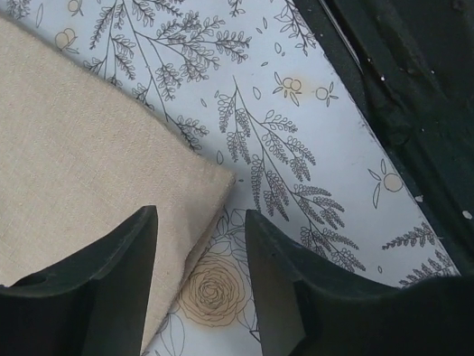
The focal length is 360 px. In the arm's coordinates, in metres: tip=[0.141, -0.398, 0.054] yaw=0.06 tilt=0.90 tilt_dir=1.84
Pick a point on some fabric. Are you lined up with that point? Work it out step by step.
Fabric: at (41, 156)
Going straight down, the gripper lands at: (214, 209)
Offset right in the image ≈ -0.107 m
Offset up in the image ≈ 0.027 m
Image right, in the arm's axes = (cos(yaw), sin(yaw)) = (cos(0.06), sin(0.06)) = (0.998, 0.060)
Image up, in the arm's axes = (-sin(yaw), cos(yaw)) = (-0.060, 0.998)
Move = offset right · image right + offset up · image up = -0.107 · (0.998, 0.060) + 0.027 · (-0.060, 0.998) = (-0.108, 0.021) m
Target = tip + move = (0.141, -0.398) + (-0.108, 0.021) = (0.033, -0.377) m
Length of the move = √((-0.108)² + 0.021²) = 0.110 m
Lined up (within 0.02 m)? 0.110 ≥ 0.02, so no
